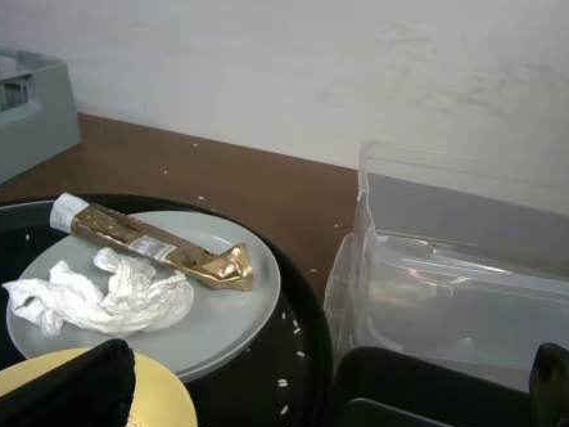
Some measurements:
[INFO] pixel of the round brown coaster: Round brown coaster not found
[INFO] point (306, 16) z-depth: 0.543 metres
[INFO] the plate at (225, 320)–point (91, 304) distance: 0.093 metres
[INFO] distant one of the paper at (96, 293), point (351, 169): Point (351, 169)
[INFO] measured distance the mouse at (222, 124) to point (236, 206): Not in this picture
